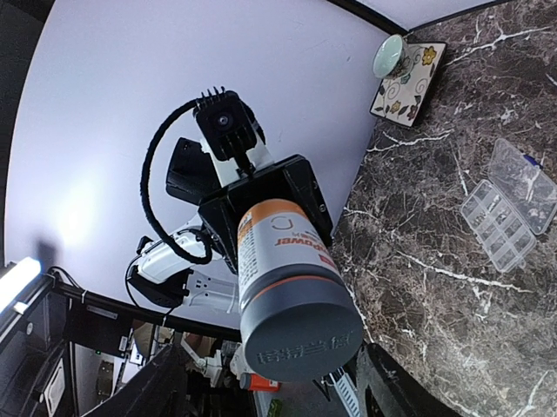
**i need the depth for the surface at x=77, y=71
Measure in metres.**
0.594 metres from the camera.

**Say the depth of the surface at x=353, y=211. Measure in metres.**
0.712 metres or so.

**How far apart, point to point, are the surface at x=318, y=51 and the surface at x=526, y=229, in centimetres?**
~63.9 centimetres

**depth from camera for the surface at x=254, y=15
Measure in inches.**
25.4 inches or so.

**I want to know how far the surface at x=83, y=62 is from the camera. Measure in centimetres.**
Roughly 59.1 centimetres.

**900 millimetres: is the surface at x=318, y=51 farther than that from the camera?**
no

